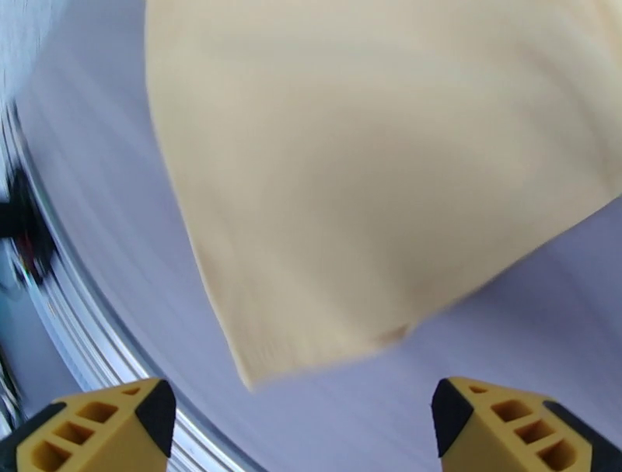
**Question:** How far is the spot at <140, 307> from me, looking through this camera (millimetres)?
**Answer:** Around 221 millimetres.

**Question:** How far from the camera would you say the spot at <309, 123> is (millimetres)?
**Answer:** The camera is 172 millimetres from the spot at <309, 123>.

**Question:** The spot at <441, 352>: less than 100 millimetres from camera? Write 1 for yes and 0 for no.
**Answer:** 0

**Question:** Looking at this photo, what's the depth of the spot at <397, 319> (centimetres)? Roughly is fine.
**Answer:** 16 centimetres from the camera.

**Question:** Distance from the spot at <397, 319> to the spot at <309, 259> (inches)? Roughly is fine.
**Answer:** Somewhere around 2 inches.

